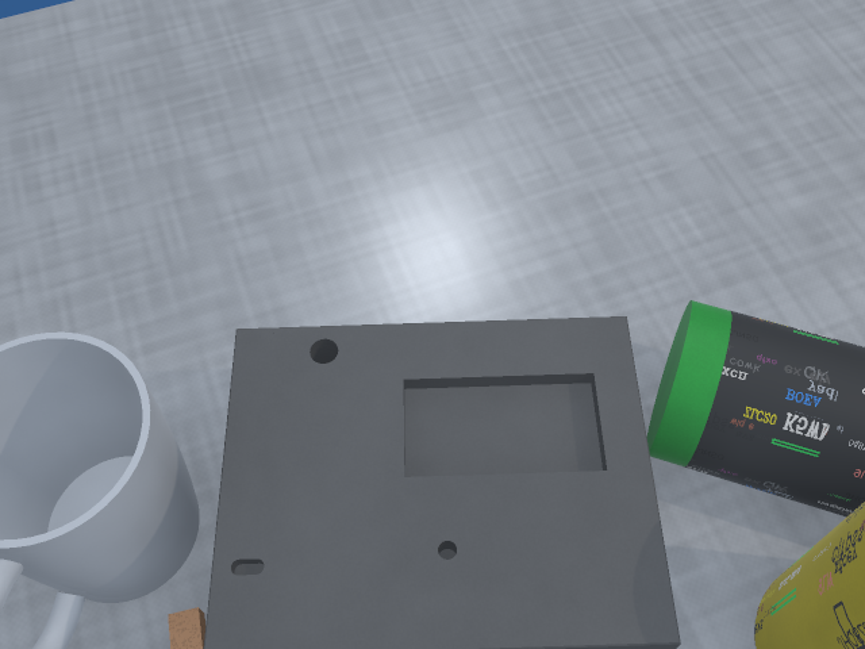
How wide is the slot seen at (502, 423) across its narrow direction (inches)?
1.4 inches
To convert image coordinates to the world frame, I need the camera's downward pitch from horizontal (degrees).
59°
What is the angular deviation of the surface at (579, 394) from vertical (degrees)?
90°
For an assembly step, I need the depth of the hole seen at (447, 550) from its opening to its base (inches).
0.3 inches
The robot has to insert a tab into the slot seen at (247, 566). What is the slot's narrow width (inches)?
0.2 inches
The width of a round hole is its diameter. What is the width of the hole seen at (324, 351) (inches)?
0.4 inches
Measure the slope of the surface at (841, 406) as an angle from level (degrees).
17°
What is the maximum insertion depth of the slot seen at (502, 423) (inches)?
0.3 inches
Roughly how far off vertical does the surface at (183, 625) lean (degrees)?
90°
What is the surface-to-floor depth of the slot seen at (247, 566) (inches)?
0.2 inches
